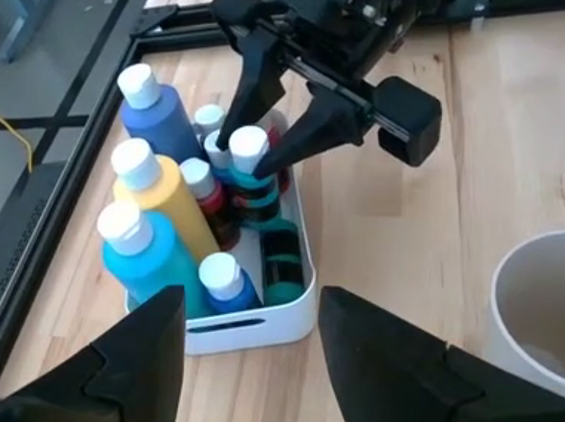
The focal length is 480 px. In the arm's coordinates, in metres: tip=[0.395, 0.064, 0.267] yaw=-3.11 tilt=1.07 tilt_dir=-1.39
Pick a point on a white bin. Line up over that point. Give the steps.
White bin: pixel (245, 319)
Spot straight below the gripper: below the picture
Gap right in the picture ~ -0.041 m
Gap up in the picture ~ 0.107 m
Picture right, in the arm's axes = (cos(yaw), sin(yaw)) = (cos(-3.11), sin(-3.11)) = (-1.000, -0.032)
Picture up, in the arm's axes = (-sin(yaw), cos(yaw)) = (0.032, -1.000)
Move = gap right * picture right + gap up * picture up = -0.041 * (-1.000, -0.032) + 0.107 * (0.032, -1.000) = (0.044, -0.106) m
New position = tip + move = (0.395, 0.064) + (0.044, -0.106) = (0.439, -0.042) m
Length of the move = sqrt(0.044**2 + (-0.106)**2) = 0.115 m
Lined up before moving (within 0.02 m)? 0.115 >= 0.02, so no
